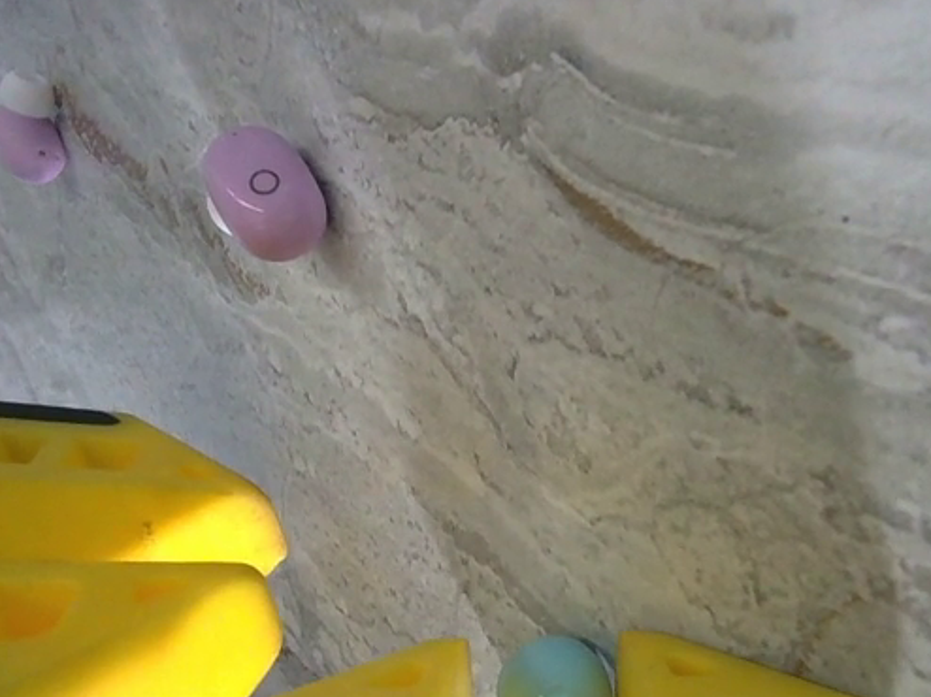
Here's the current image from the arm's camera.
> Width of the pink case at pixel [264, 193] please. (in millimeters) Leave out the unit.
14
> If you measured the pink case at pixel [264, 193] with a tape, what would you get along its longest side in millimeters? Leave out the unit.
20
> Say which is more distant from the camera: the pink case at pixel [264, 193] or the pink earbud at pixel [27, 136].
pink earbud
